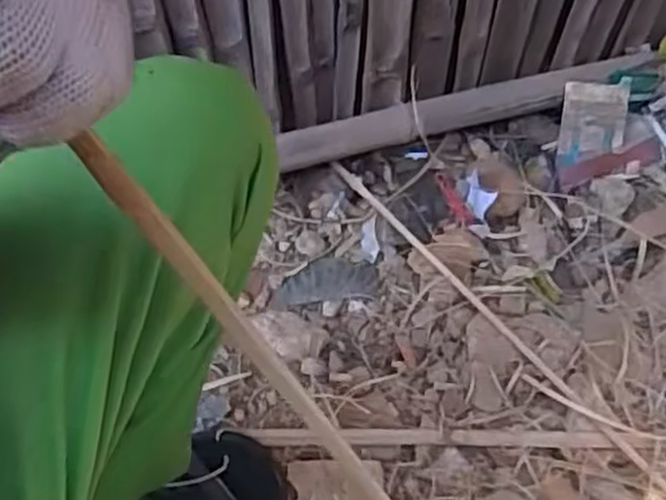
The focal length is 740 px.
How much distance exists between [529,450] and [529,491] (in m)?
0.043

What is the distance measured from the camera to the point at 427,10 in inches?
31.46

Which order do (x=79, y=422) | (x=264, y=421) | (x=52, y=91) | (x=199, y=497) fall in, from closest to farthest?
1. (x=52, y=91)
2. (x=79, y=422)
3. (x=199, y=497)
4. (x=264, y=421)

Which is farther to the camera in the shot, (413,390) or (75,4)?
(413,390)

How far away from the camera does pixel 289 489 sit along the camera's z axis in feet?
2.485

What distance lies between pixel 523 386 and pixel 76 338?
0.526 meters

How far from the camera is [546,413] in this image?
771 millimetres

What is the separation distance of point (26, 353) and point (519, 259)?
636mm

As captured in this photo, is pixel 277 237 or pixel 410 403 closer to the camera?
pixel 410 403

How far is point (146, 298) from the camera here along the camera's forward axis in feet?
1.263

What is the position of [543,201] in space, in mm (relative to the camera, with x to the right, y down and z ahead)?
(247, -58, 903)

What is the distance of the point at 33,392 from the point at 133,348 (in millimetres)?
57

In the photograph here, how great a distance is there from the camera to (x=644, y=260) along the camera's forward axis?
2.837ft

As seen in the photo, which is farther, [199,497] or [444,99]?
[444,99]

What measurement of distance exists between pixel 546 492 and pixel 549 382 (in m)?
0.108

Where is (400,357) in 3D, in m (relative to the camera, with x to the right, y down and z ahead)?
(0.073, 0.118, 0.822)

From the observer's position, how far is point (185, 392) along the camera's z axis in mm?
551

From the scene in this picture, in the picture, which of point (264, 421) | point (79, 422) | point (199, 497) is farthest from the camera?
point (264, 421)

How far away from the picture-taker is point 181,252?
0.935 feet

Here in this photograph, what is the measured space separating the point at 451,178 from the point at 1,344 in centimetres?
67.1

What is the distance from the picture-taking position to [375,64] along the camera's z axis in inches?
32.45

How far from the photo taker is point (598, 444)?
0.759 meters

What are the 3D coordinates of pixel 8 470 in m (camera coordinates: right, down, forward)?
(-0.169, 0.115, 0.374)
